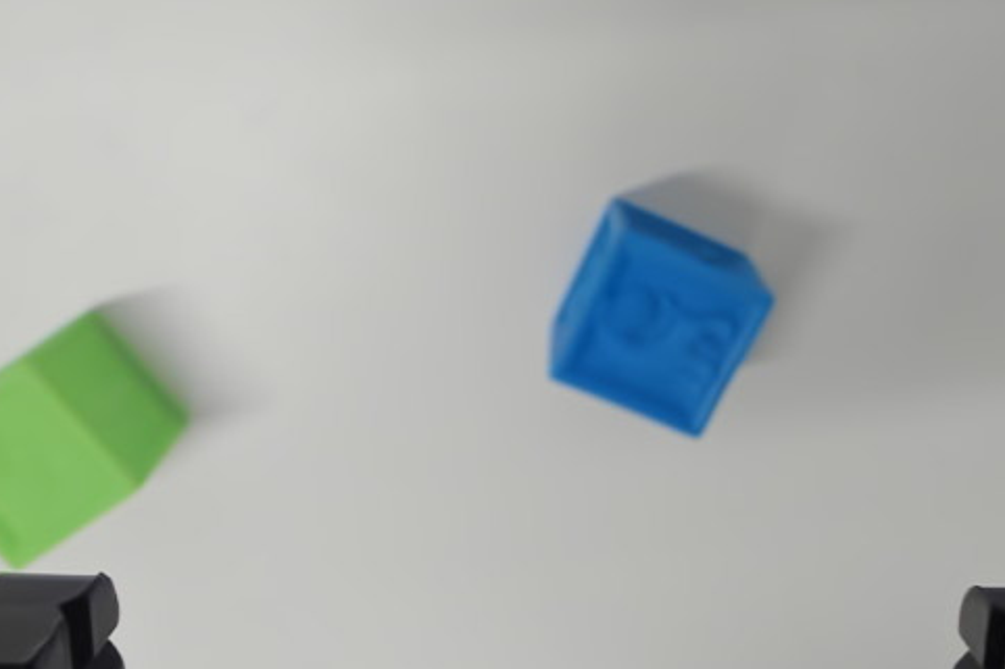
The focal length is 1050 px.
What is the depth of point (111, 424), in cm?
35.1
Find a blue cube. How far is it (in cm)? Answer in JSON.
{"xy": [659, 317], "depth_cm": 32.9}
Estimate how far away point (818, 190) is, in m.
0.36
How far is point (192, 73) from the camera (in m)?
0.35
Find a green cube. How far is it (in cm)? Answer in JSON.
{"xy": [48, 436], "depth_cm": 33.9}
